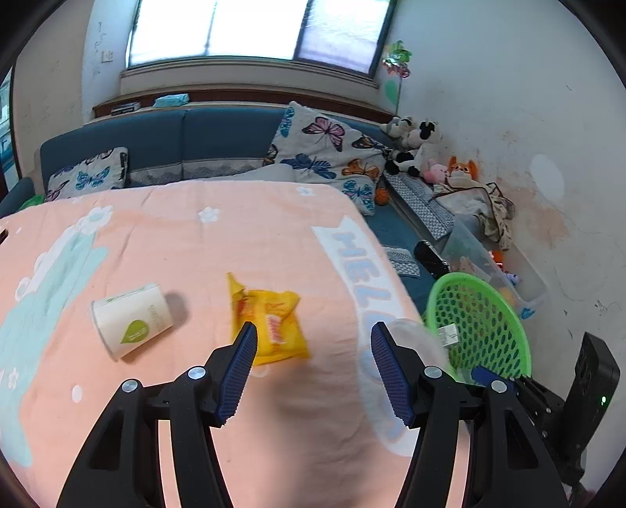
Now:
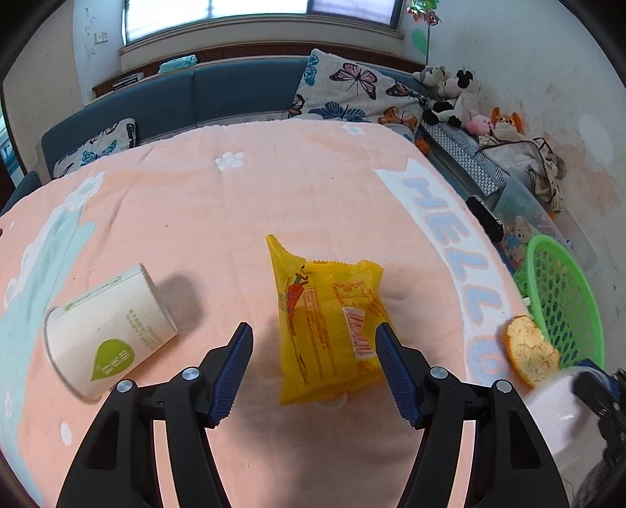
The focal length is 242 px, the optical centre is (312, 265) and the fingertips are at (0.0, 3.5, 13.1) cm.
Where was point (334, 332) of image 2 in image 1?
[261, 328]
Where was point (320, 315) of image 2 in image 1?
[254, 319]
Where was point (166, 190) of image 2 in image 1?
[163, 233]
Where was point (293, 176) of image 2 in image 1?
[251, 231]
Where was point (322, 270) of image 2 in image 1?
[260, 295]
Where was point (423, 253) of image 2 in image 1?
[335, 288]
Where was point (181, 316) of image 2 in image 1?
[175, 316]
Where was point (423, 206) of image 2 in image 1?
[344, 255]
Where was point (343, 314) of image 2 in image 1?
[266, 318]
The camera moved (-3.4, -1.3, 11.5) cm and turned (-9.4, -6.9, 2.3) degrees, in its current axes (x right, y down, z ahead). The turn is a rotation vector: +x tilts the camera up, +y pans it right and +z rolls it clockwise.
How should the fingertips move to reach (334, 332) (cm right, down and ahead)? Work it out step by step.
Match in image 1: (261, 328)
Lens distortion: small
Without the rotation = (261, 328) rotated by (9.4, 6.9, -2.3) degrees = (294, 288)
Disparity in y = 288 - 332 = -44 px
Pixels from centre = 288 - 265 = 23 px
Depth = (focal length * move down - pixels from centre * move ahead) / disparity = (242 * (-1.3) - 23 * 11.5) / (-44) = (-314.6 - 264.5) / (-44) = -579.1 / (-44) = 13.2 cm
Right of the camera = (x - centre x) * depth / focal length = (334 - 312) * 13.2 / 242 = 1.2 cm
Down from the camera = (y - centre y) * depth / focal length = (332 - 265) * 13.2 / 242 = 3.7 cm
Offset = (right, down, depth) - fingertips = (1.2, 3.7, 13.2) - (0.0, 3.5, 13.1) = (1.2, 0.2, 0.1) cm
Between the fingers? yes
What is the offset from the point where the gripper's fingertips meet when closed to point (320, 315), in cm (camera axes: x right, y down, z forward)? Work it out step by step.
Match in image 1: (254, 319)
Lens distortion: too large to triangulate
Estimated depth: about 13.7 cm
Right of the camera = (x - centre x) * depth / focal length = (320 - 312) * 13.7 / 242 = 0.5 cm
Down from the camera = (y - centre y) * depth / focal length = (315 - 265) * 13.7 / 242 = 2.8 cm
Offset = (right, down, depth) - fingertips = (0.5, 2.8, 13.7) - (0.0, 3.5, 13.1) = (0.5, -0.7, 0.6) cm
Between the fingers? maybe
